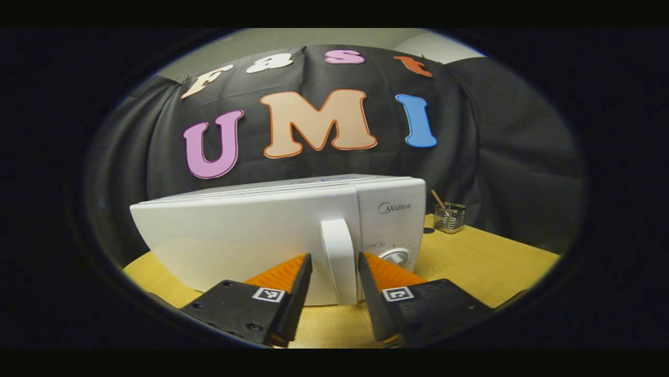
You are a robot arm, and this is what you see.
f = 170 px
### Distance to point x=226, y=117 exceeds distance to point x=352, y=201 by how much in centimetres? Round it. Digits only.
29

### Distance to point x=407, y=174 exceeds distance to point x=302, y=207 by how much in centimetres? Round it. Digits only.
43

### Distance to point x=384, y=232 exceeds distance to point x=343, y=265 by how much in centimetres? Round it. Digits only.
4

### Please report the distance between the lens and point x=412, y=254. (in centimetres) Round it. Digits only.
18

